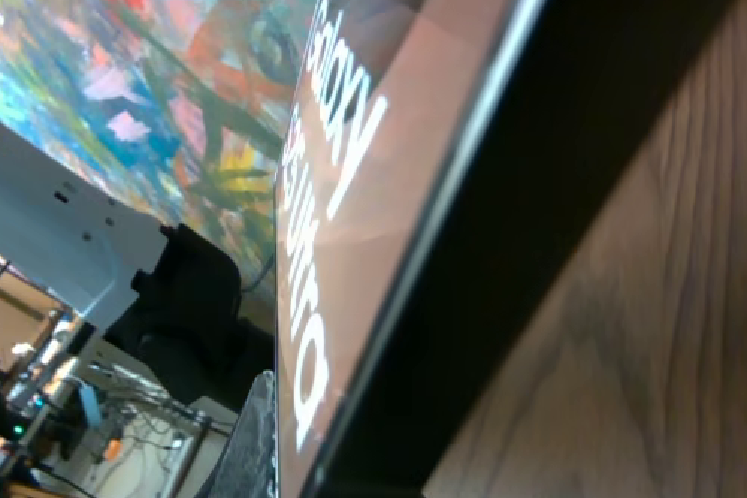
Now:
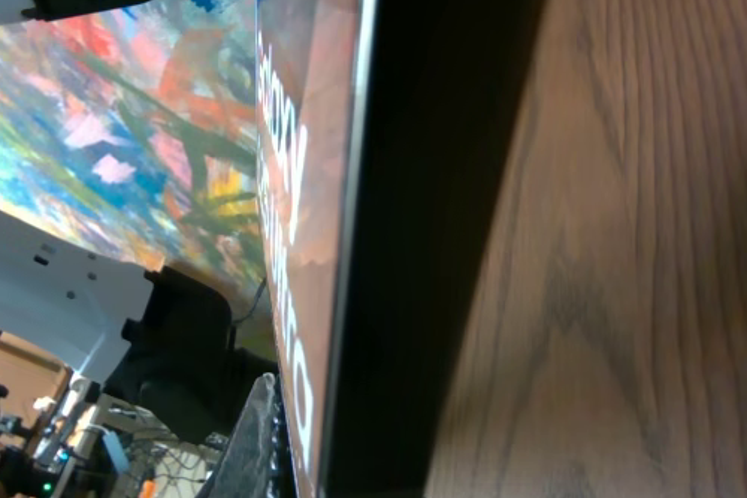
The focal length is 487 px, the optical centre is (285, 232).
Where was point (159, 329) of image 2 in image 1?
[168, 285]
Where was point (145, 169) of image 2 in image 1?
[160, 132]
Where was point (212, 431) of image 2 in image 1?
[203, 394]
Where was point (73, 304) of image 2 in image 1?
[88, 246]
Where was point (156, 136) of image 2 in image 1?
[176, 100]
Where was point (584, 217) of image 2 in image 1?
[614, 236]
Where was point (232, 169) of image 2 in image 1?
[247, 145]
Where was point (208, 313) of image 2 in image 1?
[217, 277]
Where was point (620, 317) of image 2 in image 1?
[639, 339]
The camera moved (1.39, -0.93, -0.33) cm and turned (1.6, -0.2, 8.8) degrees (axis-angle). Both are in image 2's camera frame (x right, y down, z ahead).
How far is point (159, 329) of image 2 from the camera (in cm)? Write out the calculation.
Same point in image 1: (168, 285)
Lens distortion: small
Without the rotation = (168, 285) rotated by (-1.6, 0.2, -8.8) degrees = (180, 316)
Shift in x = 180 - 159 = 21 px
Pixels from centre = 180 - 285 = -105 px
Depth = (focal length × move right - pixels from centre × move ahead) / shift = (487 × 1.39 - (-105) × (-0.33)) / 21 = (676.93 - 34.65) / 21 = 642.28 / 21 = 30.6 cm
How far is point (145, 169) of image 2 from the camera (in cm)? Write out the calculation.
Same point in image 1: (160, 132)
Lens distortion: small
Without the rotation = (160, 132) rotated by (-1.6, 0.2, -8.8) degrees = (150, 166)
Shift in x = 150 - 145 = 5 px, too small to triangulate
Estimated depth ≈ 124.1 cm
